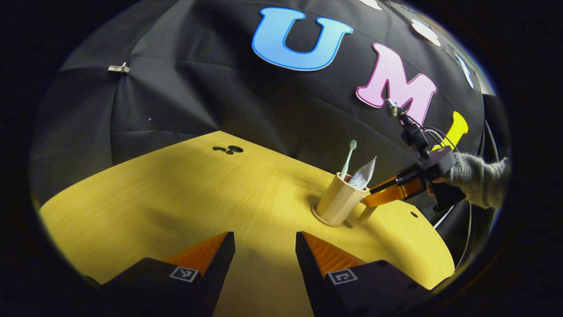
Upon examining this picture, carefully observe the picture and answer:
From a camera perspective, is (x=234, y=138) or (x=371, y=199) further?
(x=234, y=138)

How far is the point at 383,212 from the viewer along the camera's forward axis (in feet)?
1.517

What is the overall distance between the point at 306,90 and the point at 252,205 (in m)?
0.440

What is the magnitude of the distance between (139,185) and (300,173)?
470mm

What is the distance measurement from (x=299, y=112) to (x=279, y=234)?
0.461 metres

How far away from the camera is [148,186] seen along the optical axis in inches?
8.04

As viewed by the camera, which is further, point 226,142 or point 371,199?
point 226,142

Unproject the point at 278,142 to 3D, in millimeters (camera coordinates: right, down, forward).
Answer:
(-11, -72, 647)

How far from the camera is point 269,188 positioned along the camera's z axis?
1.223ft

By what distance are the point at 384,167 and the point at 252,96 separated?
0.618m

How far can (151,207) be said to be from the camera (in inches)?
6.69

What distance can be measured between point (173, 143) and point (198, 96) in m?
0.248

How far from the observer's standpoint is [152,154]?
0.958ft

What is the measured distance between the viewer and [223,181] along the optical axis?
324 millimetres

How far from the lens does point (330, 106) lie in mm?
515

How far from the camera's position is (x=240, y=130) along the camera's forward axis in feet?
2.083

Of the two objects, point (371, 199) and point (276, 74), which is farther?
point (276, 74)

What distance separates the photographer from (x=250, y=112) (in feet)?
1.898

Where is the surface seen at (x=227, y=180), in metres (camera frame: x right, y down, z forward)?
(-0.117, 0.055, 0.333)

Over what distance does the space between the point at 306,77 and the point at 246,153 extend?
0.359 metres

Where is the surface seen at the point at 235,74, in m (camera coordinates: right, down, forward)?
(-0.156, -0.342, 0.481)

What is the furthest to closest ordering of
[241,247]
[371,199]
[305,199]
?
[305,199] > [371,199] > [241,247]

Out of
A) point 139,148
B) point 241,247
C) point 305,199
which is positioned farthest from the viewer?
point 139,148
